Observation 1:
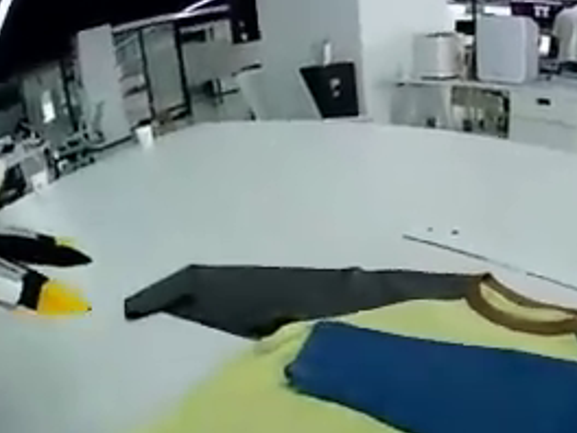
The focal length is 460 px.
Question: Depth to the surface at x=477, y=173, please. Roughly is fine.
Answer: ~81 centimeters

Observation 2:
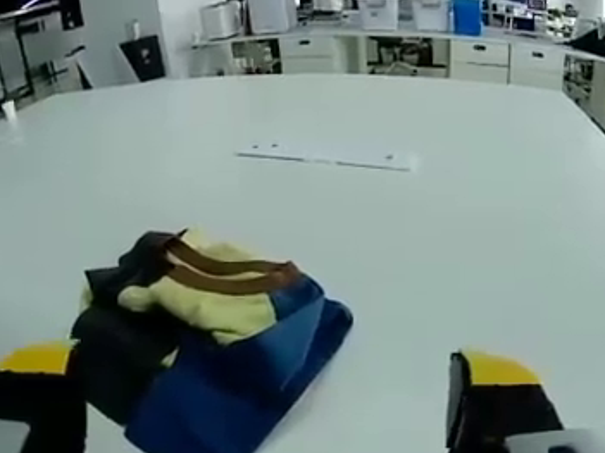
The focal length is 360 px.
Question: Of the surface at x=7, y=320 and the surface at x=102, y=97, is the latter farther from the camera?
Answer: yep

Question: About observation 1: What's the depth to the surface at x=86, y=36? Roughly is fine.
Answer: ~580 centimeters

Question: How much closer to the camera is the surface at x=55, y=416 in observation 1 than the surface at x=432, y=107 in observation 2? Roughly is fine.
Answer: 37 centimeters

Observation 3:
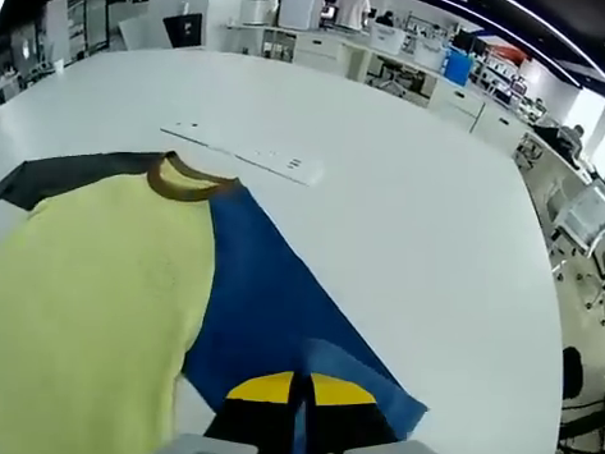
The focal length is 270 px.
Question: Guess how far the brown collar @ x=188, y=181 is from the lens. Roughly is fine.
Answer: ~31 centimeters

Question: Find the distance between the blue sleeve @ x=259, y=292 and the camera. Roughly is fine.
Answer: ~22 centimeters

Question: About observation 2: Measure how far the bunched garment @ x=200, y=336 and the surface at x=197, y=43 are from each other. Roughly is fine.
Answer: ~276 centimeters

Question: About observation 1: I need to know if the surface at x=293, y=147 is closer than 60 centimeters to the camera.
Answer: nope

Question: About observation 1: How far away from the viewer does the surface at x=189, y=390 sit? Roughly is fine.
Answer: ~37 centimeters

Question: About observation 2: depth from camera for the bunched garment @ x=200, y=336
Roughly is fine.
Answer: ~27 centimeters

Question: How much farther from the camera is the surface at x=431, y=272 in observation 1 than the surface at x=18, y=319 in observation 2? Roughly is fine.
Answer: 19 centimeters

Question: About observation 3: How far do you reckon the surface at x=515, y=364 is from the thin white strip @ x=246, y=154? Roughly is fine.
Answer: ~45 centimeters

